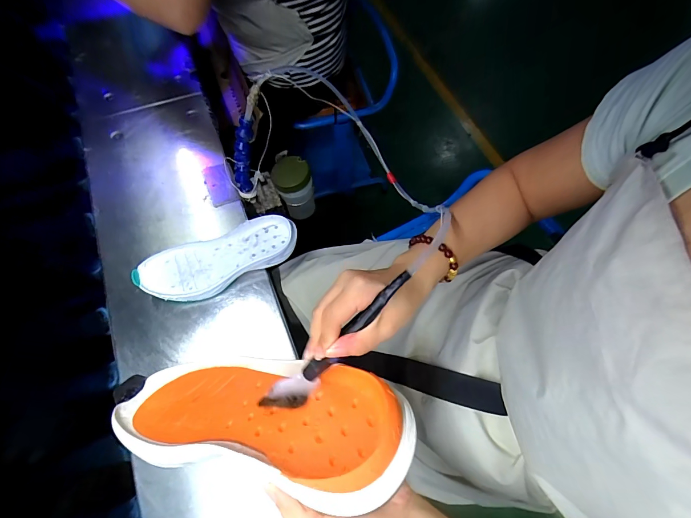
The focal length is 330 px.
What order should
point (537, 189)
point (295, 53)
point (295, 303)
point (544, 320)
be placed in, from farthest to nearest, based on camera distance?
point (295, 53) → point (295, 303) → point (537, 189) → point (544, 320)

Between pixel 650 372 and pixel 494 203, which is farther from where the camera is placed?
pixel 494 203

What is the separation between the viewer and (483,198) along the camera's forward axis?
1.096ft

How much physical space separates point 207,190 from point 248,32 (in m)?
0.335

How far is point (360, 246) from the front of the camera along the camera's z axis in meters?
0.581

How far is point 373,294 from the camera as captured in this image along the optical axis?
0.256 metres

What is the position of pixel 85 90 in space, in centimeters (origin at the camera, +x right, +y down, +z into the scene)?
(-46.0, -29.8, 58.0)

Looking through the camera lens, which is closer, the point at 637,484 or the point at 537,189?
the point at 637,484

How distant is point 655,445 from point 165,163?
65.7 cm

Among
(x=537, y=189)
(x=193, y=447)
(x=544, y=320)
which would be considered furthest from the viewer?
(x=537, y=189)

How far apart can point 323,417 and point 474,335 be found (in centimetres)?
17.2

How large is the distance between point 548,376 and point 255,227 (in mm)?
408

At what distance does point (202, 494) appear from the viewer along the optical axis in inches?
14.97

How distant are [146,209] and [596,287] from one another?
581 millimetres

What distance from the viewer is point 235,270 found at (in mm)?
476

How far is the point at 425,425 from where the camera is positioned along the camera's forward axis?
0.368m

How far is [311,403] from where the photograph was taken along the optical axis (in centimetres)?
28.7

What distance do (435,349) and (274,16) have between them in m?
0.635

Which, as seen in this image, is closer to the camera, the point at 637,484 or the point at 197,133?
the point at 637,484

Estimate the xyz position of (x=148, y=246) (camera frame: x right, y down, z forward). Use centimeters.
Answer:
(-30.0, -1.9, 50.1)

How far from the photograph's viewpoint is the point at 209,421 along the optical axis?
1.020 feet

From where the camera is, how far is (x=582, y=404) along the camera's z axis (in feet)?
0.599

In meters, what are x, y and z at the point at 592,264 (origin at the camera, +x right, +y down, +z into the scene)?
(0.143, 0.003, 0.189)
